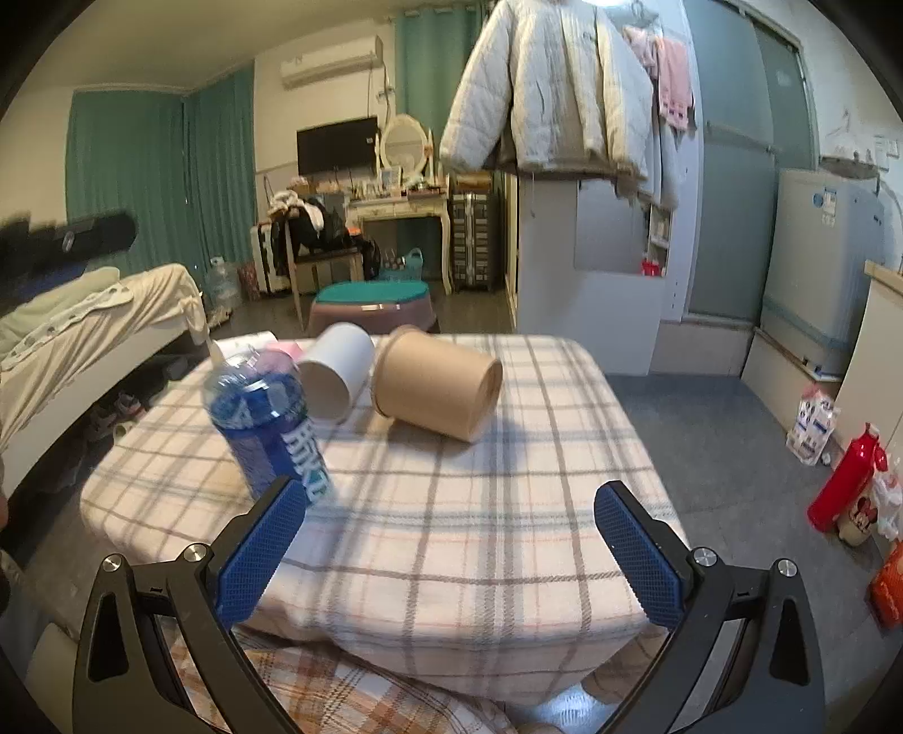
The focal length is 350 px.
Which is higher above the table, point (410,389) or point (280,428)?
Point (280,428).

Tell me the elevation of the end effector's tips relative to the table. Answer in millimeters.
Approx. 101 mm.

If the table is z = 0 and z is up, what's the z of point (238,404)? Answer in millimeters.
Approx. 96 mm.

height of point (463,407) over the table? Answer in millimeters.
Approx. 47 mm.

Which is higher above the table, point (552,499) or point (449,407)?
Point (449,407).

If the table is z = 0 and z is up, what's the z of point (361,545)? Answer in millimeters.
Approx. 0 mm.

